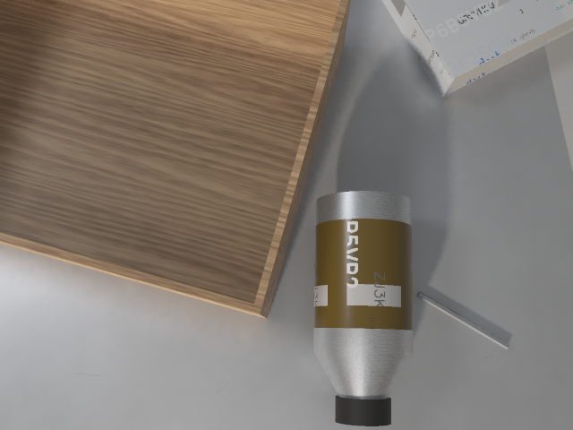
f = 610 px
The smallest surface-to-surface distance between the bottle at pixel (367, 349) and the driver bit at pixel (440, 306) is 15 millimeters.
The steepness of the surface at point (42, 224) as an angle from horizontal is 0°.
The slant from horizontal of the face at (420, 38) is 90°.
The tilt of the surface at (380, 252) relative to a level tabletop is 14°.
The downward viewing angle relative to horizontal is 79°.
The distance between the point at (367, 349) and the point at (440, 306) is 75 millimeters.
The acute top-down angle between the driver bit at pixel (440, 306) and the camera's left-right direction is 31°.
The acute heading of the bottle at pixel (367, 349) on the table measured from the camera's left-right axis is 89°.
